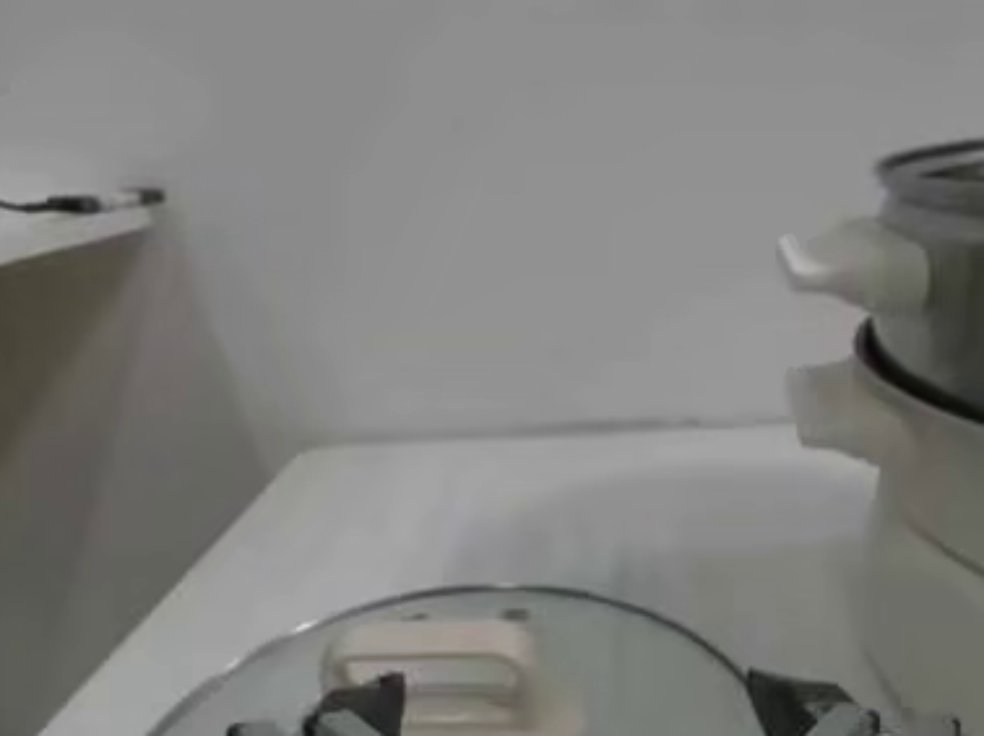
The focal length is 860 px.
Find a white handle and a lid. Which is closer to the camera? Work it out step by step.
White handle: at (857, 263), depth ~ 29.4 cm
Lid: at (529, 703), depth ~ 33.5 cm
Compare the depths: 29.4 < 33.5
Closer to the camera: white handle
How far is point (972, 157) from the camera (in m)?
0.391
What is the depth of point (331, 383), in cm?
71.5
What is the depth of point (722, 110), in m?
0.602
